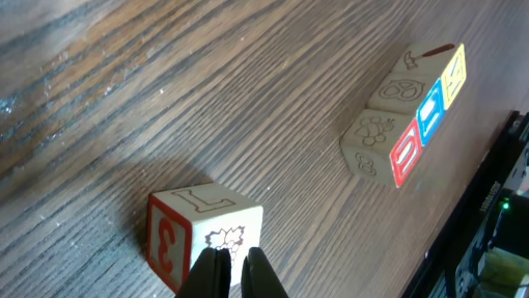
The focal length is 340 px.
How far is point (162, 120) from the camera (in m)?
0.121
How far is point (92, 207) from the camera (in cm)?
11.2
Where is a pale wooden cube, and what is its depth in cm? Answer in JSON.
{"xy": [203, 217], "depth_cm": 10.9}
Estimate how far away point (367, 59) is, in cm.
19.3
